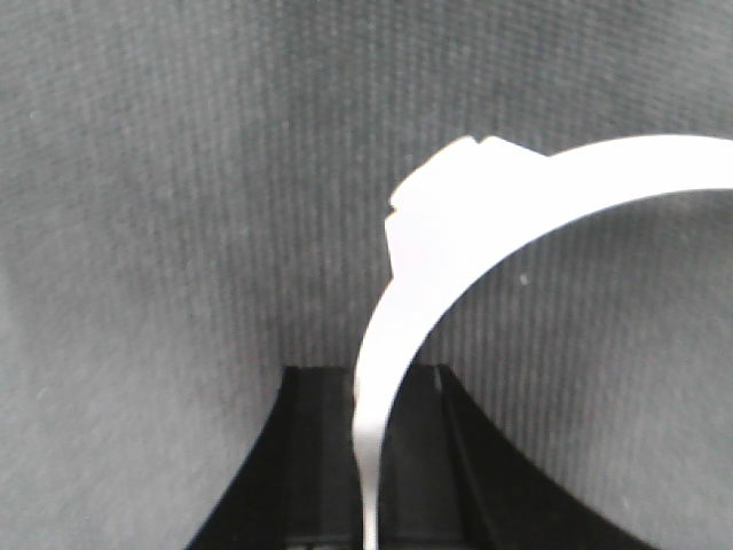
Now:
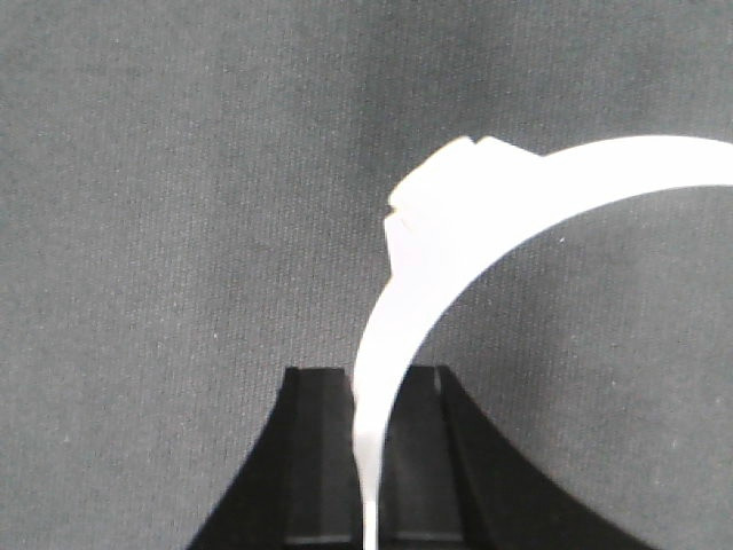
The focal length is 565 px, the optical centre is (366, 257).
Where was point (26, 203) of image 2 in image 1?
out of view
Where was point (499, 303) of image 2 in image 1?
hidden
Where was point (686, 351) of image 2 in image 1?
[726, 455]
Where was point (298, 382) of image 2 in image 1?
on the gripper
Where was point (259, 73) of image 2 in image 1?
out of view
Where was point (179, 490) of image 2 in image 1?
out of view
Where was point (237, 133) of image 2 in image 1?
out of view
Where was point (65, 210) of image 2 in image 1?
out of view
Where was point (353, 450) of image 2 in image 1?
moved
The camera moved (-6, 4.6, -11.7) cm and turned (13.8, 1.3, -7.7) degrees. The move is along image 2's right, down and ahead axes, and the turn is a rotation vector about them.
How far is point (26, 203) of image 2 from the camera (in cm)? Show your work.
Same point in image 1: out of view, so can't triangulate
Depth ≈ 25.4 cm
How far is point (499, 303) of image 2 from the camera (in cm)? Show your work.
Same point in image 1: hidden, so can't triangulate
Depth ≈ 23.6 cm
